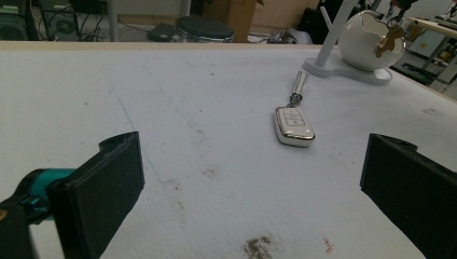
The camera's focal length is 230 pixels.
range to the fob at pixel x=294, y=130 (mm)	261
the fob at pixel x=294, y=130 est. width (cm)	4.0
